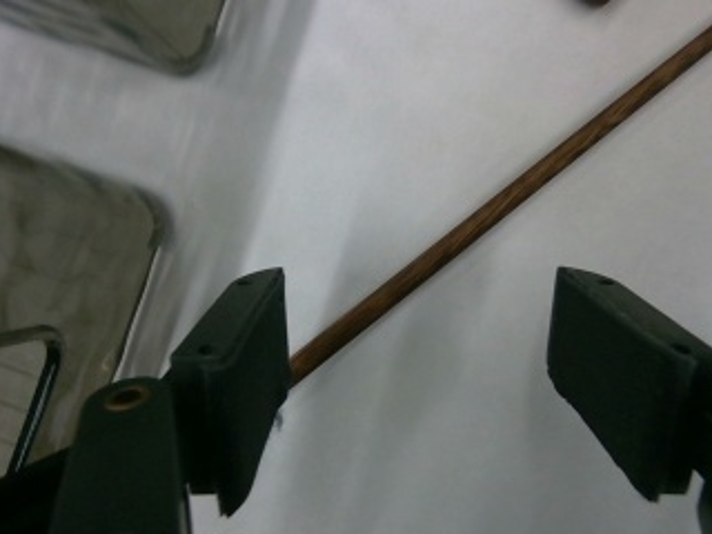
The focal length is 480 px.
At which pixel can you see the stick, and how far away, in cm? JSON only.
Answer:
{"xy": [499, 201], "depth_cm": 13.1}

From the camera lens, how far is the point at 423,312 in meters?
0.134

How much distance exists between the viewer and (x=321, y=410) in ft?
0.452

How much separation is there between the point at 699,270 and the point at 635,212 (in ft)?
0.078

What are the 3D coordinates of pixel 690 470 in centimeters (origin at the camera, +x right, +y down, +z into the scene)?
(5.0, 3.0, 6.8)

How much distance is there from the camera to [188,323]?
141 millimetres

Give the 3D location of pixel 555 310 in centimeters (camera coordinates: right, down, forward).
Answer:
(4.1, 0.9, 9.7)

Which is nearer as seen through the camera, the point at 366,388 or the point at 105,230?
the point at 105,230

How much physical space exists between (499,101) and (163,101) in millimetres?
94

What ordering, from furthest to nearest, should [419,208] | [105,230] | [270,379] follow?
[419,208] > [105,230] > [270,379]

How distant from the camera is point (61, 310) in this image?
0.340 feet

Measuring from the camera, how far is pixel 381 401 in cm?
13.6

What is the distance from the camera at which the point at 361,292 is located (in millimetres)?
136

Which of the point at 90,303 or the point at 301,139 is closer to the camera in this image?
the point at 90,303

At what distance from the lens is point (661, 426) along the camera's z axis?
0.067 meters

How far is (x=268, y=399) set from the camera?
0.088 m

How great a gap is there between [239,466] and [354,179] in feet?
0.277

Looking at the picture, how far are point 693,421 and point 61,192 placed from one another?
0.114 metres
